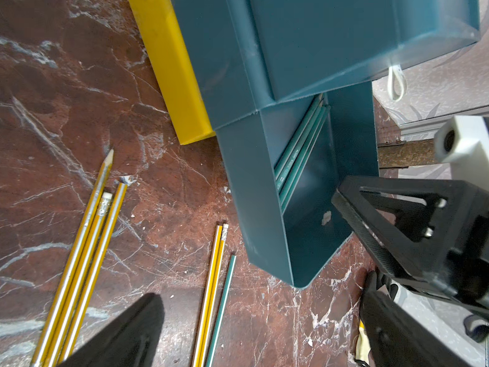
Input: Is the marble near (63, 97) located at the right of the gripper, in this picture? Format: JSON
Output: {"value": false}
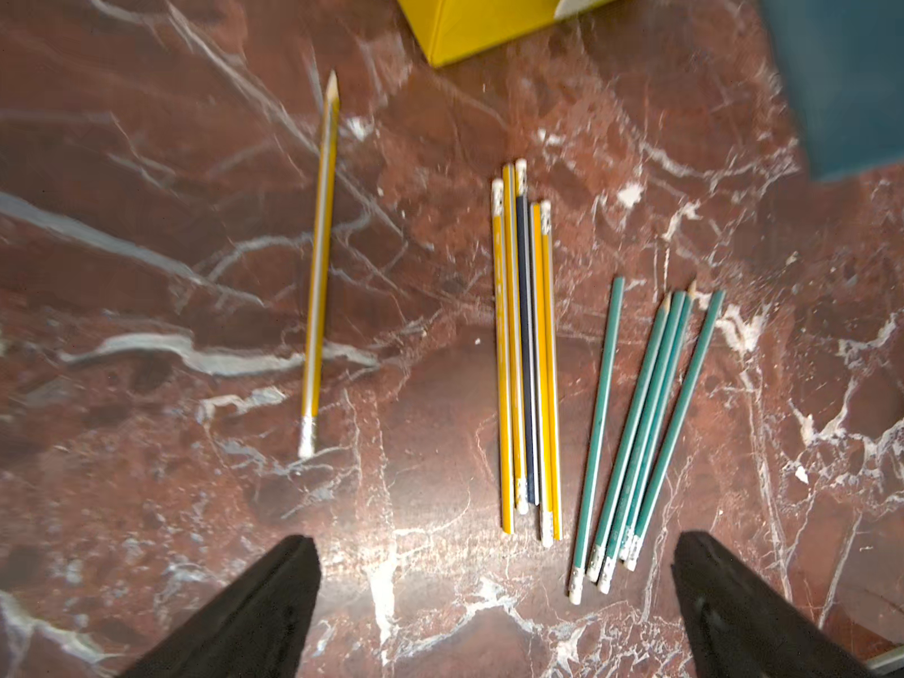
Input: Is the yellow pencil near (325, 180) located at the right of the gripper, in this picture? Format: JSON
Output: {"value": false}
